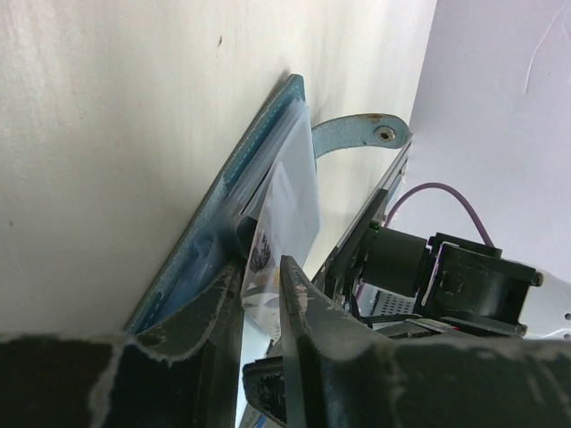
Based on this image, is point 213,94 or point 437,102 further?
point 437,102

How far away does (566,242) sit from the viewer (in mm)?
617

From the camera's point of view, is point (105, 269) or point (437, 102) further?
point (437, 102)

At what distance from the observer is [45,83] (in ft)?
0.22

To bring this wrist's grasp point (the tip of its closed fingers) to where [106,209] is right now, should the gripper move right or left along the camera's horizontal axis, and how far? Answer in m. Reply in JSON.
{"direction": "left", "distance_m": 0.032}

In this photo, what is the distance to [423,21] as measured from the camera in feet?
1.41

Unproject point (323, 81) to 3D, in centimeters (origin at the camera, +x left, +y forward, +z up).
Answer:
(-1.9, 19.5, 6.6)

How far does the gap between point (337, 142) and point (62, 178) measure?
14.1 centimetres

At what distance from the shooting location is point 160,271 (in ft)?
0.36

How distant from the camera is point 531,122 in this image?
22.25 inches

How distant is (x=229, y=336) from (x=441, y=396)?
0.249ft

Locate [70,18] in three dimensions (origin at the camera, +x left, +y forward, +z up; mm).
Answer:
(39, 67, 35)

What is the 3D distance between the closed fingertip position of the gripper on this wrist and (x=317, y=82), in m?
0.09

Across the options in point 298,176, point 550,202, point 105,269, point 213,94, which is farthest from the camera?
point 550,202

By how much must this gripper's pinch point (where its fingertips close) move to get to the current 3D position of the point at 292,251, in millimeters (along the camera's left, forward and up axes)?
(-13, 30, 2)

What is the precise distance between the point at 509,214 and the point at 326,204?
0.50 metres

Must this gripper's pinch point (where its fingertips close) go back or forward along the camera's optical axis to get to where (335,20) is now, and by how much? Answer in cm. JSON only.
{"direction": "forward", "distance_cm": 3.7}

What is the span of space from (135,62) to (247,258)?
0.253 ft

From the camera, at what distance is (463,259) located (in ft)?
1.12

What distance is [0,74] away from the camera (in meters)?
0.06

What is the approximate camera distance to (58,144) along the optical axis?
0.234ft

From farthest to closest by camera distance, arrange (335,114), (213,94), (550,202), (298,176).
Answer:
(550,202) > (335,114) > (298,176) > (213,94)

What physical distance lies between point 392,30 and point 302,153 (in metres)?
0.20

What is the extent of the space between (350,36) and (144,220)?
167mm

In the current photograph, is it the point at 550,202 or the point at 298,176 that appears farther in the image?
the point at 550,202

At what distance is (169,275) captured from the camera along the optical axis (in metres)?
0.11

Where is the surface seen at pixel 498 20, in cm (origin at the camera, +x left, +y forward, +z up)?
(-28.4, 52.7, 25.8)
